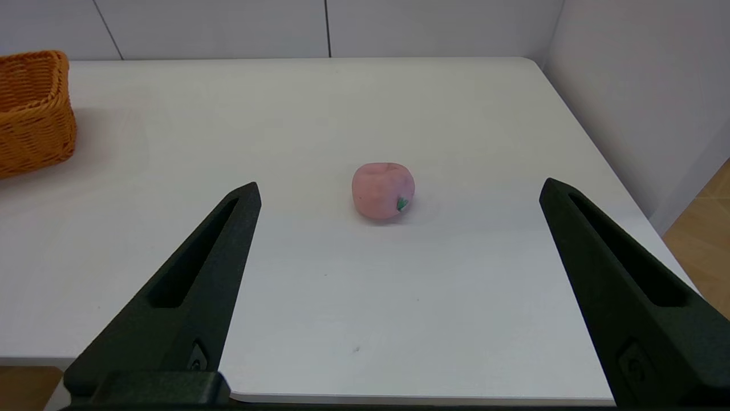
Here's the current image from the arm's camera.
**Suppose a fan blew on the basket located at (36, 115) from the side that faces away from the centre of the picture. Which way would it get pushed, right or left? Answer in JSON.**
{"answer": "right"}

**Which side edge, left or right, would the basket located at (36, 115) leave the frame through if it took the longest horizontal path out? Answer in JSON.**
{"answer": "right"}

